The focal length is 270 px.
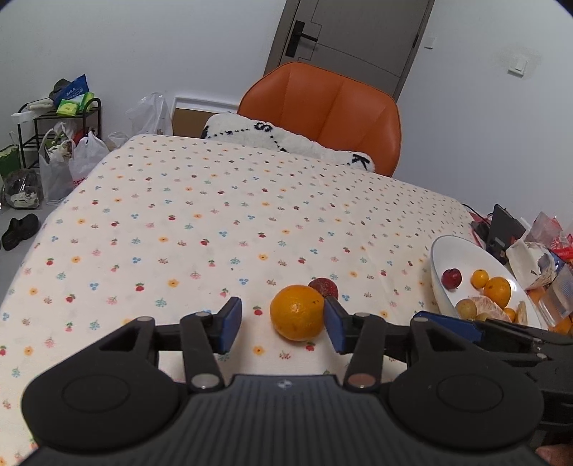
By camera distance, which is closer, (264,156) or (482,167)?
(264,156)

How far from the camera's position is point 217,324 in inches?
4.38

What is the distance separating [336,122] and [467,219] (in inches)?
18.33

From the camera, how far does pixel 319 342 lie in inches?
7.25

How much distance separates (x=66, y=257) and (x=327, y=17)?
1690 mm

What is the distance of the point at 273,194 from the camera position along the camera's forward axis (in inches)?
12.87

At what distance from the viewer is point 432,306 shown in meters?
0.247

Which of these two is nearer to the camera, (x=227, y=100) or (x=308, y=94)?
(x=308, y=94)

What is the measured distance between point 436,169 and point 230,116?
3.571ft

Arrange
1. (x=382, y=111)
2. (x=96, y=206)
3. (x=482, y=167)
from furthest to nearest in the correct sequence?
1. (x=482, y=167)
2. (x=382, y=111)
3. (x=96, y=206)

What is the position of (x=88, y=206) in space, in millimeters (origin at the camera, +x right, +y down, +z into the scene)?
(-200, -34, 218)

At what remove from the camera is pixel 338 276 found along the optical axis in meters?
0.244

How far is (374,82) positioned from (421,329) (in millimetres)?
1800

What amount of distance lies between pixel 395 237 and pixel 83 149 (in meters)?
1.378

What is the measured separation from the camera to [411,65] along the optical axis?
1353mm

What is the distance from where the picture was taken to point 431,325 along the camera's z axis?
9.0cm

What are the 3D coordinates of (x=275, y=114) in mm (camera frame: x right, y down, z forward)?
(-27, -372, 732)

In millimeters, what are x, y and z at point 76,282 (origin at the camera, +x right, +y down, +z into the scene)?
(-159, 33, 155)

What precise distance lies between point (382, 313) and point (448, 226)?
298 mm

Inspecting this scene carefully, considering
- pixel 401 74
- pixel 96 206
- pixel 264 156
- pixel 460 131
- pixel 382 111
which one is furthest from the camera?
pixel 401 74

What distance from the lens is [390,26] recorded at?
1.180 m

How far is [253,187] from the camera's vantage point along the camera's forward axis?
32.6 centimetres
